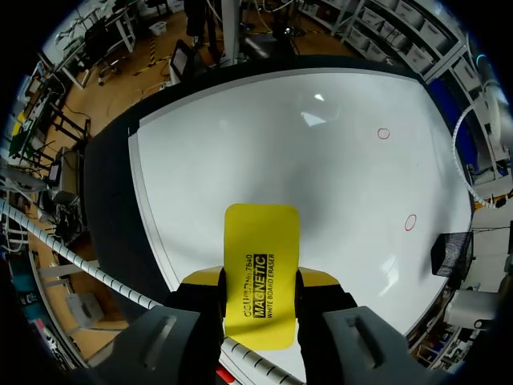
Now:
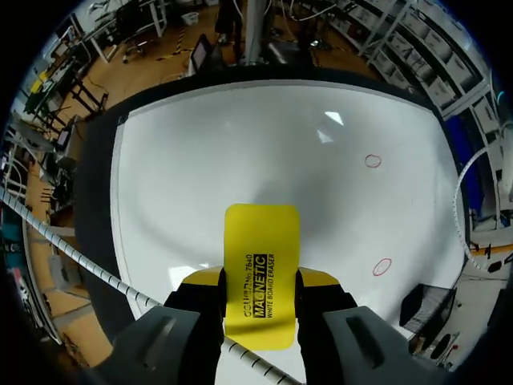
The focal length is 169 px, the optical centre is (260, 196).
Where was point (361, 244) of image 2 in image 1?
[391, 205]
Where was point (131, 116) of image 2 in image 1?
[141, 125]
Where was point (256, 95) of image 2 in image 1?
[273, 86]
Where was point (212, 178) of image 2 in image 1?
[258, 168]
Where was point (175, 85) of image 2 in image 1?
[184, 86]
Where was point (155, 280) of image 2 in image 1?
hidden
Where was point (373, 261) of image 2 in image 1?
[402, 219]
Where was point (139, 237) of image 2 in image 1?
[187, 246]
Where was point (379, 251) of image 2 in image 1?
[404, 209]
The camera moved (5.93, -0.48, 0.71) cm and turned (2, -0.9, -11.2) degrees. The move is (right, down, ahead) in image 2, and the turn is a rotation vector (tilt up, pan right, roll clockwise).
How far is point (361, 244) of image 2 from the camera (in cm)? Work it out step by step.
In image 1: (391, 205)
Lens distortion: too large to triangulate
Estimated depth ≈ 18.7 cm
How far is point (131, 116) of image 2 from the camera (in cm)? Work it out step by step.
In image 1: (141, 125)
Lens distortion: too large to triangulate
Estimated depth ≈ 19.0 cm
